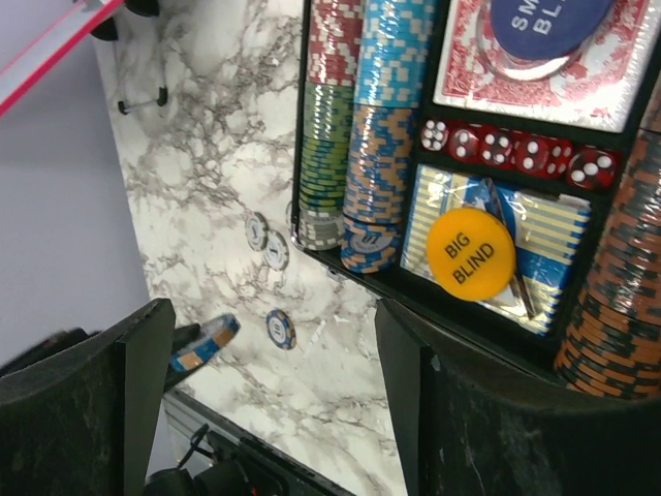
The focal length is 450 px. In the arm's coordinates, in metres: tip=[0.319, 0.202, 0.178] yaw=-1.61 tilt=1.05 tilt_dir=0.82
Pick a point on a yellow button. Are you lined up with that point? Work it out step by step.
Yellow button: pixel (471, 247)
Going straight down, the gripper lands at: (482, 246)
Error right in the picture ≈ -0.005 m
Error up in the picture ≈ -0.001 m
Picture right, in the arm's axes = (cos(yaw), sin(yaw)) = (cos(-1.61), sin(-1.61)) = (-0.039, -0.999)
Picture up, in the arm's axes = (-sin(yaw), cos(yaw)) = (0.999, -0.039)
Move = error right * picture right + error up * picture up = -0.005 * (-0.039, -0.999) + (-0.001) * (0.999, -0.039) = (-0.001, 0.005) m
Goal = tip + move = (0.319, 0.202) + (-0.001, 0.005) = (0.318, 0.207) m
Length of the move = sqrt((-0.001)^2 + 0.005^2) = 0.005 m
Lined up (within 0.02 m)? 0.005 < 0.02, so yes
